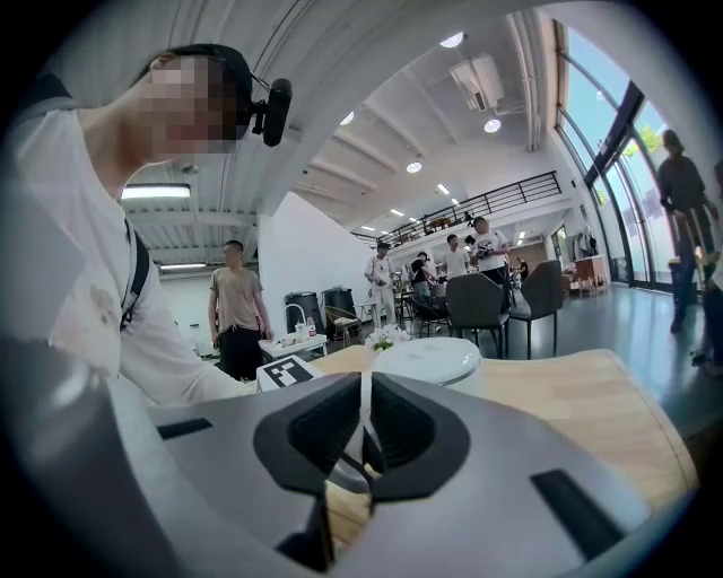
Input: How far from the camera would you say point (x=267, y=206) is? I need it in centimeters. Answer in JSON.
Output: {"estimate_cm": 226.3}
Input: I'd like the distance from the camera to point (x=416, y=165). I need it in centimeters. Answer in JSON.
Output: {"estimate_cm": 488.5}
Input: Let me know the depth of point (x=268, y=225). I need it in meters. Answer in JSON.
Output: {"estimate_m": 2.566}
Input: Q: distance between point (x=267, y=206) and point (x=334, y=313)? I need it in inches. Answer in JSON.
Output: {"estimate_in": 79.5}
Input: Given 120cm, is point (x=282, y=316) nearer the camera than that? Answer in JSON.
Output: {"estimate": false}
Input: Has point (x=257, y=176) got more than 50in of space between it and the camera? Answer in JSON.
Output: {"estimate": true}
